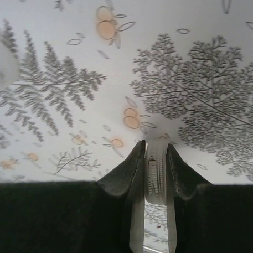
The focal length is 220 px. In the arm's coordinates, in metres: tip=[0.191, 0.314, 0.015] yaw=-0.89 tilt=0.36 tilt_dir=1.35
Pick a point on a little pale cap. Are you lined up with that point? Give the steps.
Little pale cap: at (155, 178)
Spot straight below the gripper: (156, 147)
Gap right in the picture ~ 0.006 m
Gap up in the picture ~ -0.002 m
Picture right, in the arm's axes = (cos(yaw), sin(yaw)) = (cos(-0.89), sin(-0.89)) = (0.629, -0.777)
Picture up, in the arm's axes = (-sin(yaw), cos(yaw)) = (0.777, 0.629)
Move = gap right * picture right + gap up * picture up = 0.006 * (0.629, -0.777) + (-0.002) * (0.777, 0.629) = (0.002, -0.006) m
New position = tip + move = (0.191, 0.314) + (0.002, -0.006) = (0.193, 0.308) m
Length of the move = sqrt(0.002**2 + (-0.006)**2) = 0.006 m
Lined up (within 0.02 m)? 0.006 < 0.02, so yes
